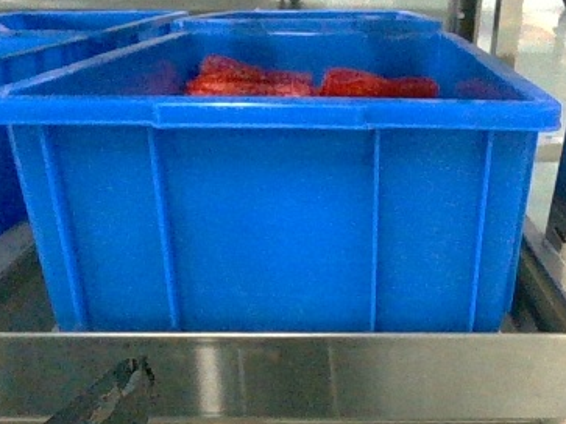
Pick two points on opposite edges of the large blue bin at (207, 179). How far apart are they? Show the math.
True span ≈ 31.6 cm
Edges: (21, 179), (529, 179)
Span in pixels = 529 − 21 = 508 px
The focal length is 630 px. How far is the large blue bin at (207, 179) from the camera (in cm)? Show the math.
Depth = focal length × true span / span in pixels = 630 × 31.6 / 508 = 39.2 cm
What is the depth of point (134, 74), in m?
0.60
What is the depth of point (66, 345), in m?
0.40
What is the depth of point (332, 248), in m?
0.40
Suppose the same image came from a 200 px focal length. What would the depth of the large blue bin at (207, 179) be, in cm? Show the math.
Depth = focal length × true span / span in pixels = 200 × 31.6 / 508 = 12.4 cm
